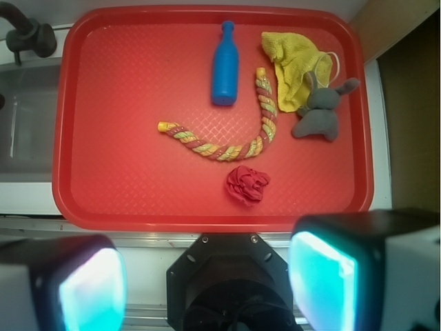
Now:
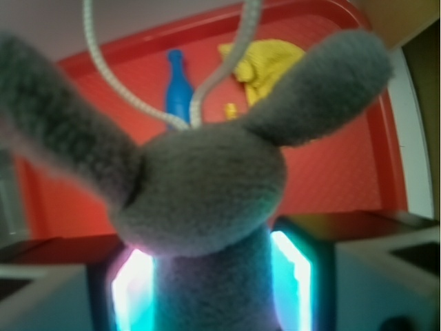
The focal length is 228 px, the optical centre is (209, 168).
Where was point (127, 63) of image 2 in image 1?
[185, 25]
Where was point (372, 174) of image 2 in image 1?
[349, 143]
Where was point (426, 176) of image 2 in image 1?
[386, 153]
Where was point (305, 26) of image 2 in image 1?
[317, 35]
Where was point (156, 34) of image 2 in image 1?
[215, 10]
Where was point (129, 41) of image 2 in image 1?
[193, 10]
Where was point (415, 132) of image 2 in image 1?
[381, 121]
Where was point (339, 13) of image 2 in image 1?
[341, 32]
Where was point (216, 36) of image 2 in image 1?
[257, 25]
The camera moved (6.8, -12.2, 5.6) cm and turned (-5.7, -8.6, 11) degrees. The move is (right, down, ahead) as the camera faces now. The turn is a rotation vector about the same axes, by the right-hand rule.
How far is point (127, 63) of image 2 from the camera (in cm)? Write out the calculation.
Same point in image 1: (185, 25)
Lens distortion: too large to triangulate
Depth: about 27.3 cm
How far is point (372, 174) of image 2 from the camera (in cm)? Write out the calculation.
Same point in image 1: (349, 143)
Lens distortion: too large to triangulate
Depth: about 23.9 cm
